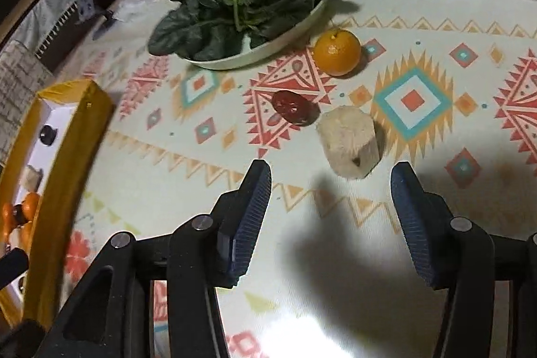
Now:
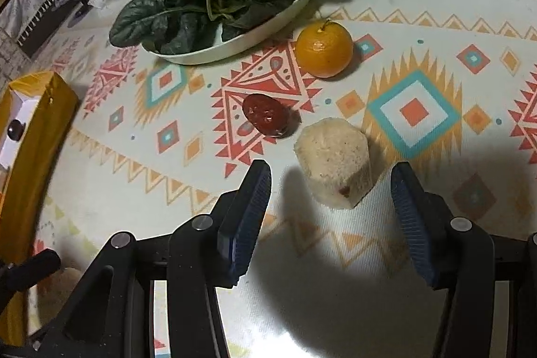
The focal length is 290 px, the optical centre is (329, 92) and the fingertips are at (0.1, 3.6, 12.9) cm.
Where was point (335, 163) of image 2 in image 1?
[349, 138]
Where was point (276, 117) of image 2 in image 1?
[300, 108]
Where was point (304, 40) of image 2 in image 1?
[320, 46]
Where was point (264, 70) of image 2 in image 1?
[287, 72]
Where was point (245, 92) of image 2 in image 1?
[272, 90]
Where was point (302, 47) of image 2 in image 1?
[319, 51]
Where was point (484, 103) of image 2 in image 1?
[472, 91]
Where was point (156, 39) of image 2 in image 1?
[190, 48]
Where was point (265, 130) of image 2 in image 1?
[291, 118]
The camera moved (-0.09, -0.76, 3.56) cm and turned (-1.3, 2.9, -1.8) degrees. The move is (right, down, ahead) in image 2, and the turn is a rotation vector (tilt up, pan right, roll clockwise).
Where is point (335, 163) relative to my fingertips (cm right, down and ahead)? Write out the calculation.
Same point in image 1: (349, 138)
Lens distortion: small
Corrected for the turn = (349, 138) rotated by (1.3, -2.9, 1.8) degrees = (333, 132)
Shift in y = 132 − 163 = -31 px
Pixels from centre = 132 − 92 = 40 px
Depth = (focal length × move down − pixels from centre × move ahead) / shift = (290 × (-0.76) − 40 × 3.56) / (-31) = (-220.4 − 142.4) / (-31) = -362.8 / (-31) = 11.7 cm
Right of the camera = (x − centre x) × depth / focal length = (335 − 329) × 11.7 / 290 = 0.2 cm
Down from the camera = (y − centre y) × depth / focal length = (163 − 92) × 11.7 / 290 = 2.9 cm
Offset = (right, down, depth) − fingertips = (0.2, 2.9, 11.7) − (0.1, 3.6, 12.9) = (0.1, -0.7, -1.2) cm
Would the fingertips close on that exact spot? maybe
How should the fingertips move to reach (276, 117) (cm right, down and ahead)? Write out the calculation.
Same point in image 1: (300, 108)
Lens distortion: small
Corrected for the turn = (300, 108) rotated by (1.3, -2.9, 1.8) degrees = (285, 100)
Shift in y = 100 − 117 = -17 px
Pixels from centre = 100 − 92 = 8 px
Depth = (focal length × move down − pixels from centre × move ahead) / shift = (290 × (-0.76) − 8 × 3.56) / (-17) = (-220.4 − 28.48) / (-17) = -248.88 / (-17) = 14.6 cm
Right of the camera = (x − centre x) × depth / focal length = (276 − 329) × 14.6 / 290 = -2.7 cm
Down from the camera = (y − centre y) × depth / focal length = (117 − 92) × 14.6 / 290 = 1.3 cm
Offset = (right, down, depth) − fingertips = (-2.7, 1.3, 14.6) − (0.1, 3.6, 12.9) = (-2.8, -2.3, 1.7) cm
Would the fingertips close on that exact spot? no
